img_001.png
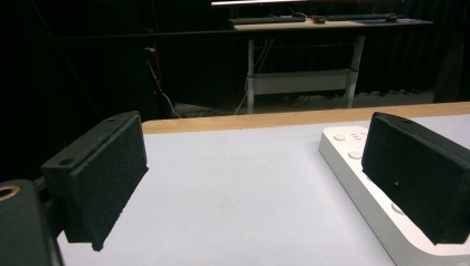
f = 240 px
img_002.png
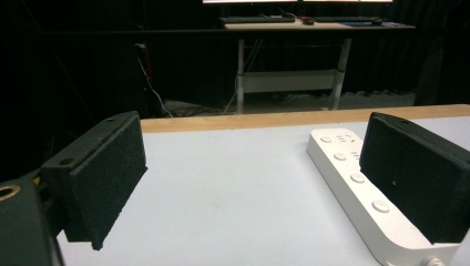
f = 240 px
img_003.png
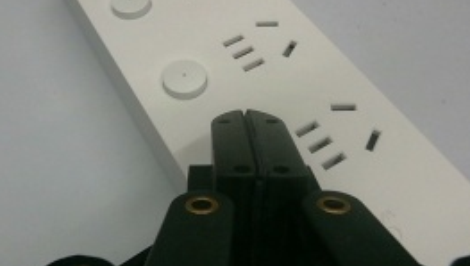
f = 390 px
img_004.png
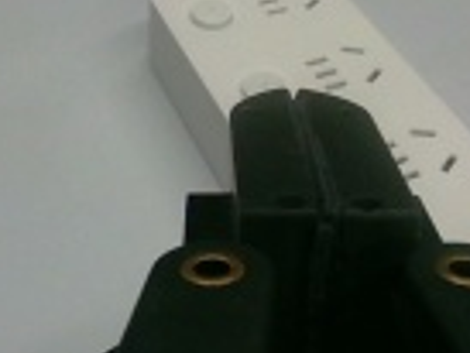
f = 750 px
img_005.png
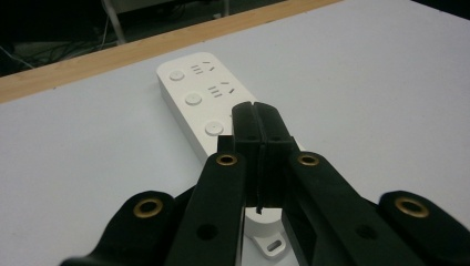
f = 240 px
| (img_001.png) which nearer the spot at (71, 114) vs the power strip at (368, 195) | power strip at (368, 195) |
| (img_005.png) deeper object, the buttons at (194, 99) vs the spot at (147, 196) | buttons at (194, 99) |
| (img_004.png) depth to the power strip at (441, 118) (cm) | 23.8 |
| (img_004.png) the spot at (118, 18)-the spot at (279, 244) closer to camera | spot at (279, 244) |
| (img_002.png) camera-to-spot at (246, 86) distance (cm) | 190.3 |
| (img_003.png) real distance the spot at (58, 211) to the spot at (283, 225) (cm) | 9.4 |
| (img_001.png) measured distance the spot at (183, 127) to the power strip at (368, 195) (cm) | 35.3 |
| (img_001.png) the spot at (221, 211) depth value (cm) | 26.1 |
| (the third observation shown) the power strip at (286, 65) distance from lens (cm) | 13.5 |
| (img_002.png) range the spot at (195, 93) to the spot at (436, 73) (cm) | 156.2 |
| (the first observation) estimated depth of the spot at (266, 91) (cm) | 191.3 |
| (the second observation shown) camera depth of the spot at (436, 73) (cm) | 118.6 |
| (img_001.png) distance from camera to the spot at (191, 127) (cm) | 48.7 |
